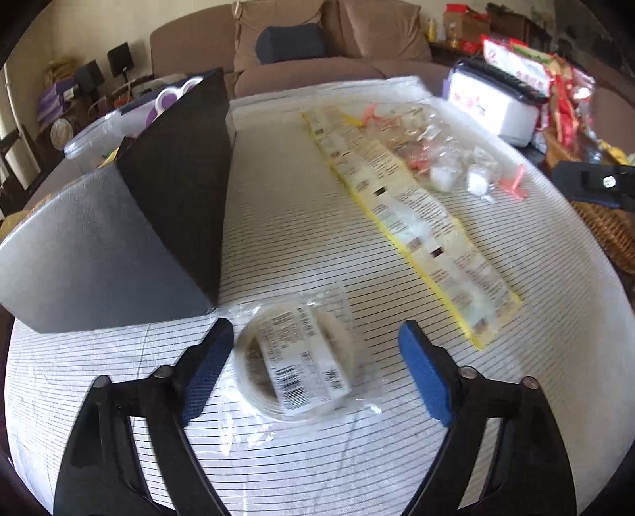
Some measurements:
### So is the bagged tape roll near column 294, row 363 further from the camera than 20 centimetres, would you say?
nope

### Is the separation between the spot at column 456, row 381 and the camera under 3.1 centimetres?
nope

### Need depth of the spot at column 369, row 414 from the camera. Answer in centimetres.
10.9

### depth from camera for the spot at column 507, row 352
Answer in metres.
0.117

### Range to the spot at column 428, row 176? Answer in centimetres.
23.4

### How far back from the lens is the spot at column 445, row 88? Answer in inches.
17.4

